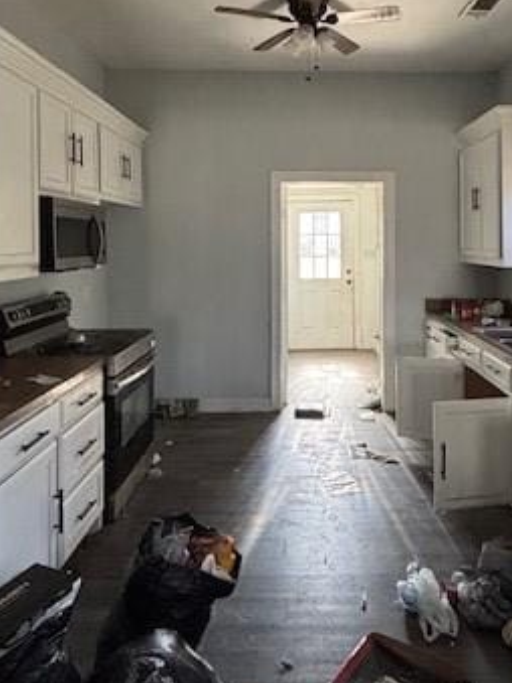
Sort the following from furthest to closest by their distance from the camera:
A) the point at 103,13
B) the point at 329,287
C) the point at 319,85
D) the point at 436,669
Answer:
1. the point at 329,287
2. the point at 319,85
3. the point at 103,13
4. the point at 436,669

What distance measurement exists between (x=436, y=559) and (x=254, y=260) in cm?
290

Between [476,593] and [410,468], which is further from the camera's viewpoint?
[410,468]

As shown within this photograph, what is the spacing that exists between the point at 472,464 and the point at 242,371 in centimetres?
239

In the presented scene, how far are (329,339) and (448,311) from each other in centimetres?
352

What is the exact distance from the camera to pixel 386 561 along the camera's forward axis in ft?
9.55

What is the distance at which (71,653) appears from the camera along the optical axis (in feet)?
8.03

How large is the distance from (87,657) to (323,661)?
2.69ft

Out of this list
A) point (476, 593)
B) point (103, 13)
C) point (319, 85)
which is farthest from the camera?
point (319, 85)

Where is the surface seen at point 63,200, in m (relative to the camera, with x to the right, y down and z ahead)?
(-1.04, -0.78, 3.38)

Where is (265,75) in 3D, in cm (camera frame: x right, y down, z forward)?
(7, -221, 487)

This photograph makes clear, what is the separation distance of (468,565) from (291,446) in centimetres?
178

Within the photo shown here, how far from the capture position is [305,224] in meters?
8.27

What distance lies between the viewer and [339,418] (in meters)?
5.18

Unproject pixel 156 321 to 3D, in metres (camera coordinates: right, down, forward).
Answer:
(-0.81, -0.20, 5.28)

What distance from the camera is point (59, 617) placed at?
1849mm

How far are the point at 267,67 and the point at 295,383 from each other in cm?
315

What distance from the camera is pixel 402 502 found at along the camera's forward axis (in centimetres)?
351

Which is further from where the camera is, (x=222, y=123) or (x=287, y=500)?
(x=222, y=123)

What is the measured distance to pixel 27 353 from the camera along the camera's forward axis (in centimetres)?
333

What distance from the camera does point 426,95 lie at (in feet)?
15.8

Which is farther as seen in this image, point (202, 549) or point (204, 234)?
point (204, 234)

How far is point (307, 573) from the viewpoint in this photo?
112 inches
